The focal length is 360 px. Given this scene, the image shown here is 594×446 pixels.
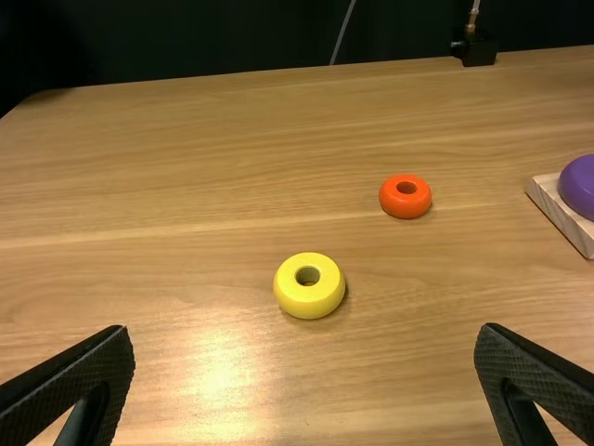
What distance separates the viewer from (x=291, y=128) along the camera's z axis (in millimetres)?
429

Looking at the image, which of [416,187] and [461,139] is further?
[461,139]

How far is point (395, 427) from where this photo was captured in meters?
0.188

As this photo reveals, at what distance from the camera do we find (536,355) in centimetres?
6.8

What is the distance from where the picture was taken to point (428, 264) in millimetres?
268

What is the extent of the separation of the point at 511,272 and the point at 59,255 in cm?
35.3

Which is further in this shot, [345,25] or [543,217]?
[345,25]

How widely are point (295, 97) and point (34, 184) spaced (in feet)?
1.059

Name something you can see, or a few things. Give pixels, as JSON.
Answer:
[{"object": "yellow ring", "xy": [308, 285]}, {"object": "orange ring", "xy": [406, 195]}]

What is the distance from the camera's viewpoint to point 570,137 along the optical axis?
1.249ft

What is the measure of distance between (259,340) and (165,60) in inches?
20.31

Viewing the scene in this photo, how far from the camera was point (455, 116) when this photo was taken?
428 mm

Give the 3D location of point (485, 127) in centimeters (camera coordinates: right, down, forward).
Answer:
(20.8, -10.5, 40.4)

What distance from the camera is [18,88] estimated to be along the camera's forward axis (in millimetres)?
547

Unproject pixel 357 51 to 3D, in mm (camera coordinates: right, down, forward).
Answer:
(95, -281, 598)

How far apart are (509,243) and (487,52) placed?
1.230 ft

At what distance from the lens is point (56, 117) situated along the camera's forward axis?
495 mm

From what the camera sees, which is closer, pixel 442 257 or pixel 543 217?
pixel 442 257
